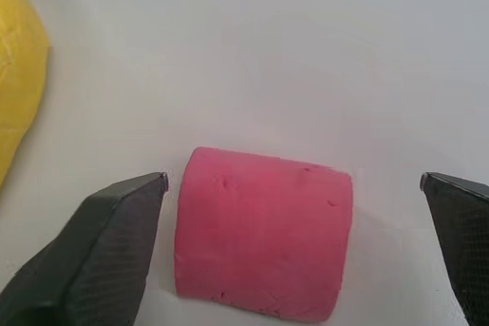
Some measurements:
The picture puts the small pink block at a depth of 4 inches.
